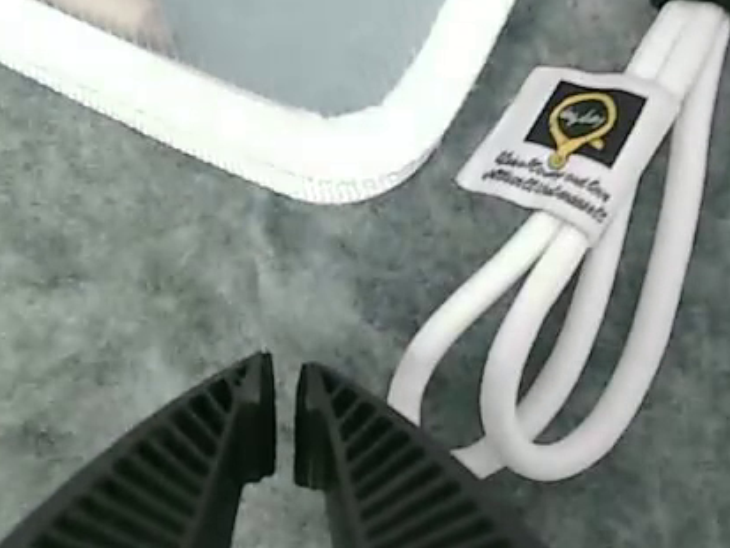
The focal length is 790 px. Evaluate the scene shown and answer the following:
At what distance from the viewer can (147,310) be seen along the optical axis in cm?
17.6

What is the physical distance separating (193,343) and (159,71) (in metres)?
0.060

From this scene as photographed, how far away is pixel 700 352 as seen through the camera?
0.173 metres

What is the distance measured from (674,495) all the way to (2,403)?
145 mm

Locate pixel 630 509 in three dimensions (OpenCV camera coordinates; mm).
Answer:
(55, 49, 170)

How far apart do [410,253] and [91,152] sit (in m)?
0.076

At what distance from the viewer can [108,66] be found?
0.148 m

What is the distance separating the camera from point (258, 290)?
176 mm

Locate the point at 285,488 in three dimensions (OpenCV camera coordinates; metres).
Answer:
(-0.017, 0.045, 0.170)

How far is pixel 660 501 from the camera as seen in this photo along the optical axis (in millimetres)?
170

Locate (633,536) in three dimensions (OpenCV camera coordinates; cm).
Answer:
(5.6, 5.4, 16.9)

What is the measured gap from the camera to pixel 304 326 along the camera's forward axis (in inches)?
6.90

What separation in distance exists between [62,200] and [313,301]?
0.202 feet

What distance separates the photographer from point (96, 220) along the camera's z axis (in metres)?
0.178

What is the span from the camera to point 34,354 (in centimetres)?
17.6

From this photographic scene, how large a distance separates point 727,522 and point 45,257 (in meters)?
0.157

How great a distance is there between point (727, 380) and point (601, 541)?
0.142 feet

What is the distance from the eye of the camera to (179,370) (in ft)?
0.574
